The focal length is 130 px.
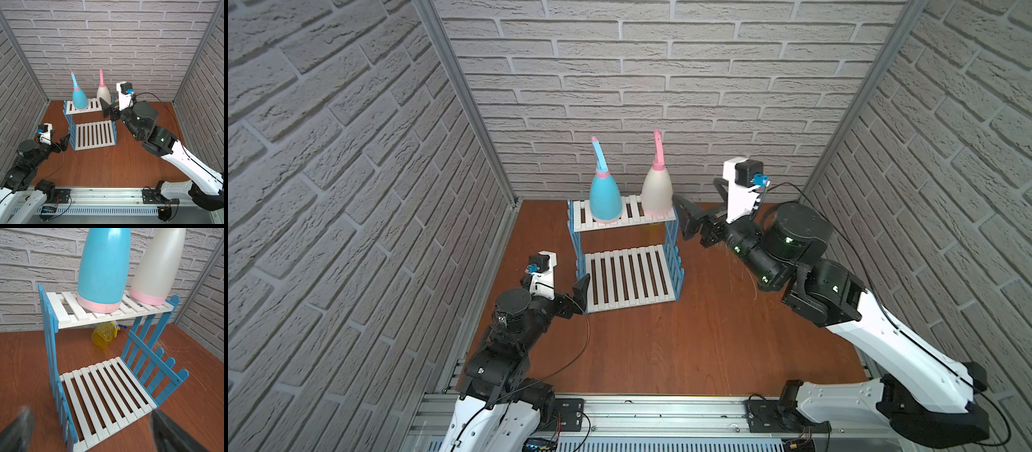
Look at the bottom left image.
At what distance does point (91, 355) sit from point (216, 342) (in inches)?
28.03

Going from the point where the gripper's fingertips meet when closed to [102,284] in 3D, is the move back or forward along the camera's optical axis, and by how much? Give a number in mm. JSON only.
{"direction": "forward", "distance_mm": 95}

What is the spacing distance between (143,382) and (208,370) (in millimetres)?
384

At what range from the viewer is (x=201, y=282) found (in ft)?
2.725

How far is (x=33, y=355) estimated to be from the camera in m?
0.446

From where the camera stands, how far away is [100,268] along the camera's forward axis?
17.8cm

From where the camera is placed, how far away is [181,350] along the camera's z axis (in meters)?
0.723

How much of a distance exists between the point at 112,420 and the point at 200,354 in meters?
0.609

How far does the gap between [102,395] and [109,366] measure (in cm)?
11.0

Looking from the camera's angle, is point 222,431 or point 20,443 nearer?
point 20,443

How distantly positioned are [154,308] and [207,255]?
0.718 metres

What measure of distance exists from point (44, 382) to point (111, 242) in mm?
396

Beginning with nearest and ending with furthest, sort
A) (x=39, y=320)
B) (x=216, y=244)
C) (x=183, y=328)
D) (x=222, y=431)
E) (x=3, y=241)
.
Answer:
(x=3, y=241), (x=222, y=431), (x=39, y=320), (x=216, y=244), (x=183, y=328)

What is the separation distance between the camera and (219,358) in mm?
791

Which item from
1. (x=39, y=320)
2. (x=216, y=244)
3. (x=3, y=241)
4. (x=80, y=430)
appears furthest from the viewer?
(x=216, y=244)

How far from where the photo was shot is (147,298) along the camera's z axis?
0.939 feet

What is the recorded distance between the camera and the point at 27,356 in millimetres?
433

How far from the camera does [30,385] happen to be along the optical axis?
0.361 metres

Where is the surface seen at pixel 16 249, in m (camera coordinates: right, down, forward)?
(-0.331, -0.295, 0.395)

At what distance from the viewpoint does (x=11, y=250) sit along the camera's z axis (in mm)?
392

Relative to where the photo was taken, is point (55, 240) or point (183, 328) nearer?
point (55, 240)

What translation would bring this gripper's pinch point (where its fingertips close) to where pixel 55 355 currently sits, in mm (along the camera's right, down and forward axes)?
(-84, -28, 110)

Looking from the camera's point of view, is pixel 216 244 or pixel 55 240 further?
pixel 216 244

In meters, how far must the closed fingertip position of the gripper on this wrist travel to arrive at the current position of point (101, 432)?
0.281

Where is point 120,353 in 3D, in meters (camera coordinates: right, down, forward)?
(0.031, 0.061, 0.579)

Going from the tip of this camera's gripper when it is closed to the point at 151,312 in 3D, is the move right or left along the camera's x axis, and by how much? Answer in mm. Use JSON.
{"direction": "right", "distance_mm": 95}

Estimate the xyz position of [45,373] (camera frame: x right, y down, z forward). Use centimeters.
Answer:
(-23.2, 11.0, 40.5)
